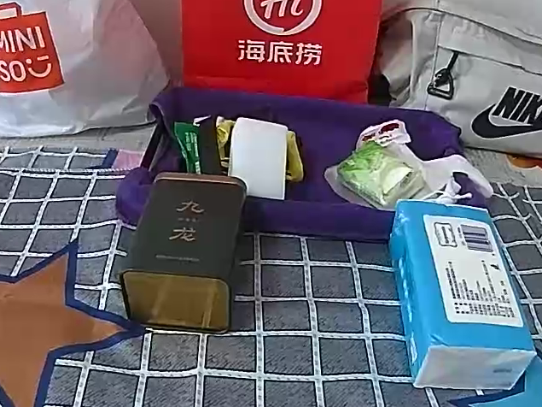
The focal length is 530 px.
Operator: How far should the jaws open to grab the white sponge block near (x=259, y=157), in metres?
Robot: 0.054 m
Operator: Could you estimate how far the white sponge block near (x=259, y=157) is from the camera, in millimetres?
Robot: 479 mm
